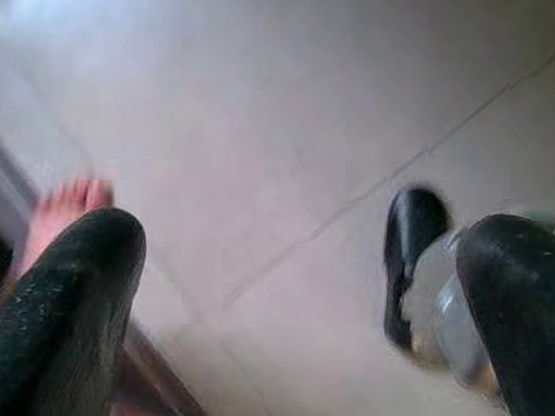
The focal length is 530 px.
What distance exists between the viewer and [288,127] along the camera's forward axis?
62.1 cm

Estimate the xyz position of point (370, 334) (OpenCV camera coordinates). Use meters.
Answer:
(0.112, 0.153, 0.629)

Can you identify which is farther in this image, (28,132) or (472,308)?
(28,132)

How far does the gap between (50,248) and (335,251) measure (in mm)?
551

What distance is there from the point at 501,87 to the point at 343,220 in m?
0.228

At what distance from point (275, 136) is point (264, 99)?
46 mm

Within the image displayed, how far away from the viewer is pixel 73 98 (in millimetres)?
659

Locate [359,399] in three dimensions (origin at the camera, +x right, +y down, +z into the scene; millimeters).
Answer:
(98, 233, 629)

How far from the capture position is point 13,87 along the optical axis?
0.682 m

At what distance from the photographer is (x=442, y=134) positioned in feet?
1.952

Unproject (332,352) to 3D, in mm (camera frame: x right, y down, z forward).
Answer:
(66, 177, 635)

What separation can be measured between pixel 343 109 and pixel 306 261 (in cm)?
18.5

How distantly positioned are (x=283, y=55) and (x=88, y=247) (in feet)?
1.863

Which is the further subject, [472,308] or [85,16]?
[85,16]

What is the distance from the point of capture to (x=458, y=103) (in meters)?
0.589

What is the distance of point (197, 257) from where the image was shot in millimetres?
654

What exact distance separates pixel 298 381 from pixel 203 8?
470 mm

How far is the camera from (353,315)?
2.067 ft

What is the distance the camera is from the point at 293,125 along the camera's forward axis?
24.40 inches

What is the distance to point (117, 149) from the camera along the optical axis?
656 mm
